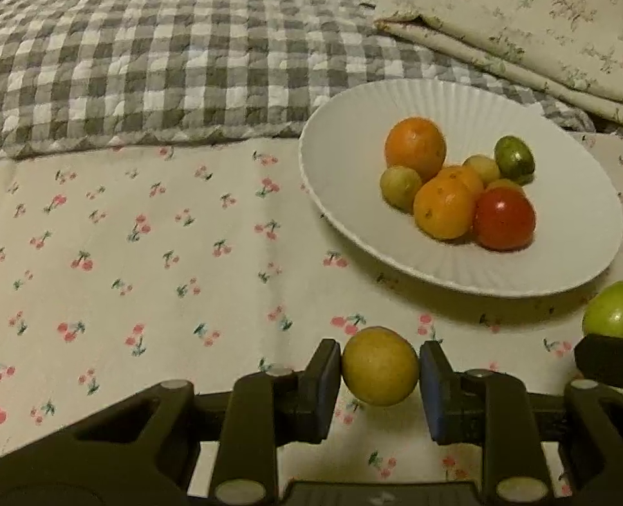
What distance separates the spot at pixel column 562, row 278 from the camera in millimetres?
The camera is separated from the spot at pixel column 562, row 278 by 226 millimeters.

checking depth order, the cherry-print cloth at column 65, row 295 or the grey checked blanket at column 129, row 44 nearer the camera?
Between the cherry-print cloth at column 65, row 295 and the grey checked blanket at column 129, row 44, the lens is nearest to the cherry-print cloth.

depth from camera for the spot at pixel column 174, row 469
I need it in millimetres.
In this image, the depth of the spot at pixel column 174, row 469 is roughly 82 millimeters.

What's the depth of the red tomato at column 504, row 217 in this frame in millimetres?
From the lens, the red tomato at column 504, row 217 is about 254 millimeters away.

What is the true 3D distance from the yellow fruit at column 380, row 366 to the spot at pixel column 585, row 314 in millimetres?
The direct distance between the yellow fruit at column 380, row 366 and the spot at pixel column 585, row 314 works out to 83 millimeters.

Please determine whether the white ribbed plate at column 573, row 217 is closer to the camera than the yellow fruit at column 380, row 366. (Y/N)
N

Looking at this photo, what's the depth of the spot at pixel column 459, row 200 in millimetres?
From the lens, the spot at pixel column 459, row 200 is about 258 millimeters away.

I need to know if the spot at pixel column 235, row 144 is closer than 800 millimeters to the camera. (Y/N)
Y

